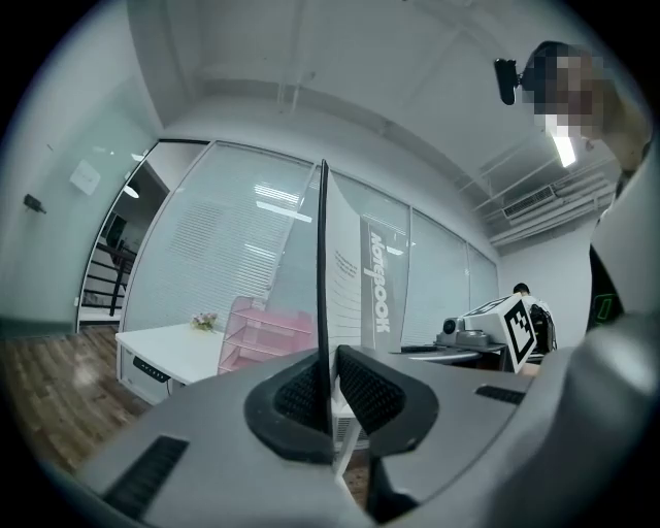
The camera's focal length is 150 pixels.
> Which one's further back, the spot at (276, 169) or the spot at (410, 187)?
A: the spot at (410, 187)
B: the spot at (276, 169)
A
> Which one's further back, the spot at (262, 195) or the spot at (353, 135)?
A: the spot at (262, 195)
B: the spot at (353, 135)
B
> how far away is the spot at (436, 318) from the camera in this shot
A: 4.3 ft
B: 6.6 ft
A
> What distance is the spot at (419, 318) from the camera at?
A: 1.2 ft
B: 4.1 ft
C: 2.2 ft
B
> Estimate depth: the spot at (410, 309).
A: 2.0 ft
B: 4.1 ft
B
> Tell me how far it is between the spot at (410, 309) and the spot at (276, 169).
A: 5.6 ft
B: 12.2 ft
A
